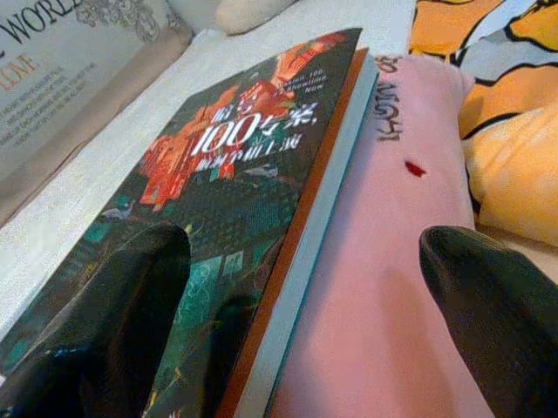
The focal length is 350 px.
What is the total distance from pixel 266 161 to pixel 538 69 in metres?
0.261

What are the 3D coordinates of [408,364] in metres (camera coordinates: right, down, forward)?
(0.040, 0.050, 0.110)

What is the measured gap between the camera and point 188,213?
162 millimetres

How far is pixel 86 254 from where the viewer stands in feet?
0.634

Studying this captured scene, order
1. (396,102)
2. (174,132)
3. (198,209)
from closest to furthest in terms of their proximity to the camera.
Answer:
1. (198,209)
2. (396,102)
3. (174,132)

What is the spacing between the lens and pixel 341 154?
150 millimetres

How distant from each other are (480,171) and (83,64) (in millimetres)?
1051

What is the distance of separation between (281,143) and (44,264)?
502mm

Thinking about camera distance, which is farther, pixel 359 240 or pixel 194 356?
pixel 359 240

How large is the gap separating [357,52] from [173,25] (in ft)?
4.001

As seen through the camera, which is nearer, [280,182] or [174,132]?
[280,182]

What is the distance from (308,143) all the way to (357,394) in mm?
94

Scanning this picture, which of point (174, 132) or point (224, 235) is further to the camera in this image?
point (174, 132)

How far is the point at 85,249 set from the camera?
199 millimetres

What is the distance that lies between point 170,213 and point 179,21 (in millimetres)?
1276

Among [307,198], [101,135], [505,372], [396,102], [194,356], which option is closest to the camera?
[505,372]

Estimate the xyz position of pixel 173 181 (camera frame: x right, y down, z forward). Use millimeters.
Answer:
(-59, -14, 197)

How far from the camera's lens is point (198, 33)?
124.6 centimetres

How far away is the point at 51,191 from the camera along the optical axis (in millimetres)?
745

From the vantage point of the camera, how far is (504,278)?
0.068m

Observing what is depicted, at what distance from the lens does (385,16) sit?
0.553 metres

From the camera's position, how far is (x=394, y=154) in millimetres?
167

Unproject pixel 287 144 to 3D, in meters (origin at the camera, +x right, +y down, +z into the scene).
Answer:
(0.003, -0.027, 0.155)
